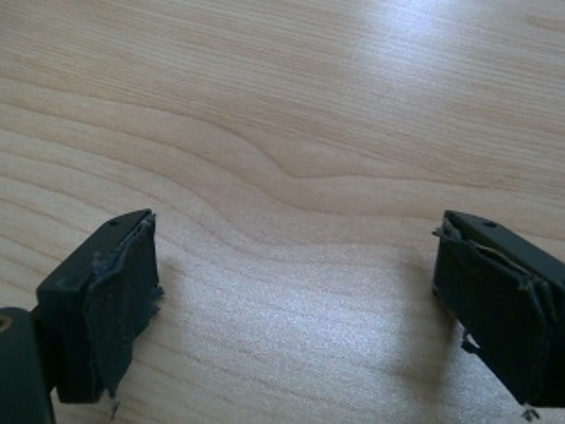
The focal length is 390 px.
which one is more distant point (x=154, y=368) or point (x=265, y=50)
point (x=265, y=50)

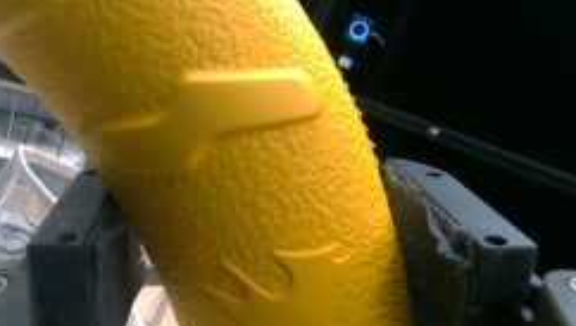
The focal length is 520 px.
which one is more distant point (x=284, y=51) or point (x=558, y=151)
point (x=558, y=151)

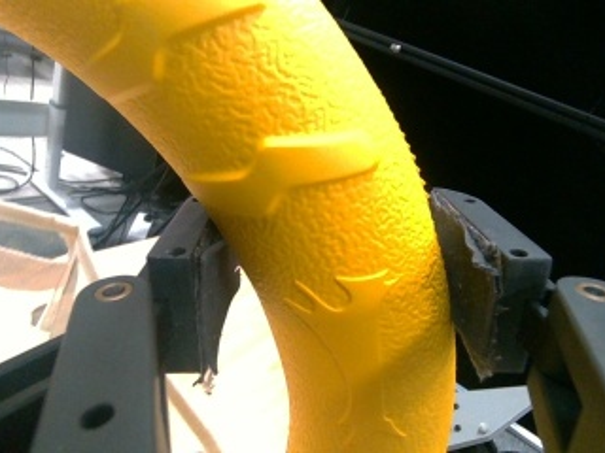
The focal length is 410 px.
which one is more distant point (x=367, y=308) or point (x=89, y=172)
point (x=89, y=172)

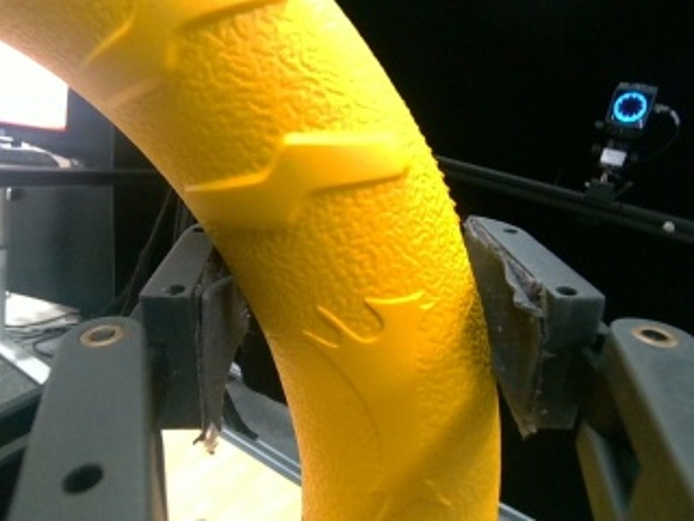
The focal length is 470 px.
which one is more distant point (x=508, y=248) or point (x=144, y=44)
point (x=508, y=248)

